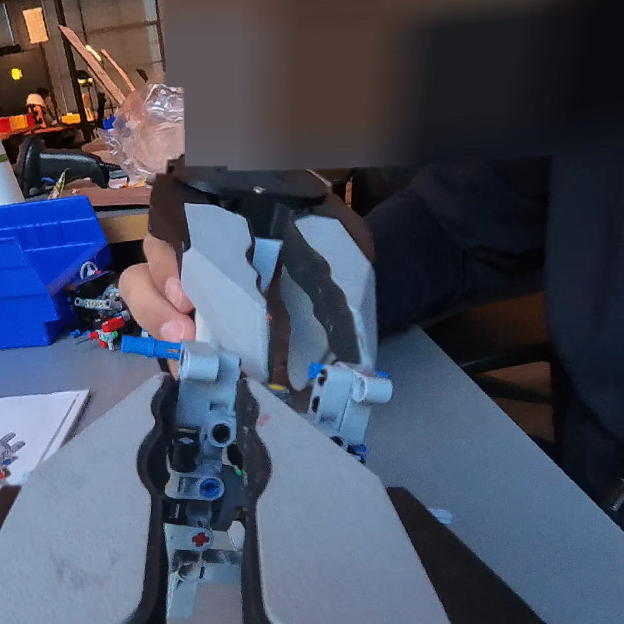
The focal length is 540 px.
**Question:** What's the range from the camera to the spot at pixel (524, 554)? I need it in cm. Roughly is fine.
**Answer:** Around 23 centimeters

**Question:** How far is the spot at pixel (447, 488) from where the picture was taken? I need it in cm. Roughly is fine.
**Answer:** Around 28 centimeters

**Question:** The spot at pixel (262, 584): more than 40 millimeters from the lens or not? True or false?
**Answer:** True

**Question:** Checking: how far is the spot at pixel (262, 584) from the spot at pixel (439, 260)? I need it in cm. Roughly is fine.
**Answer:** Around 40 centimeters

